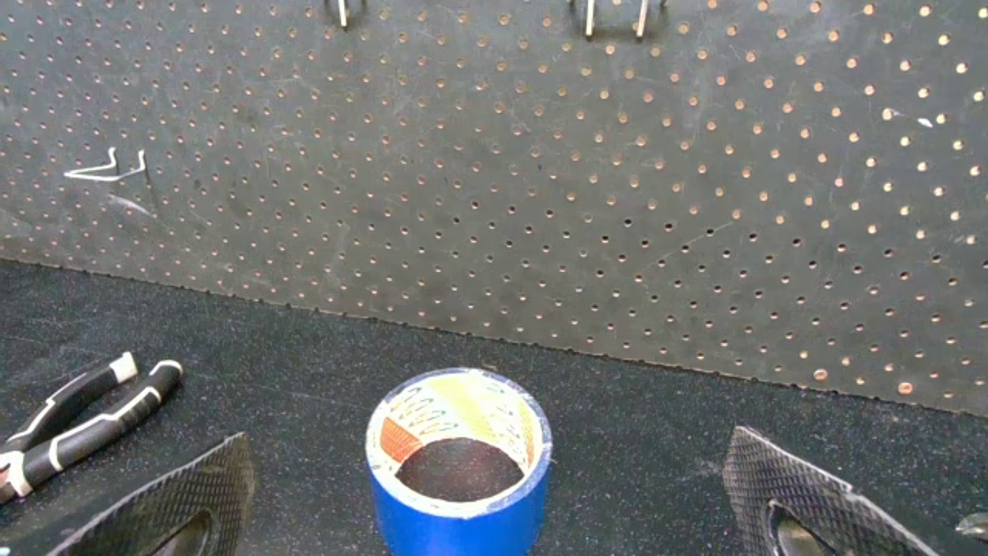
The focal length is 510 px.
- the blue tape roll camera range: 28.7 cm
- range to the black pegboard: 30.0 cm
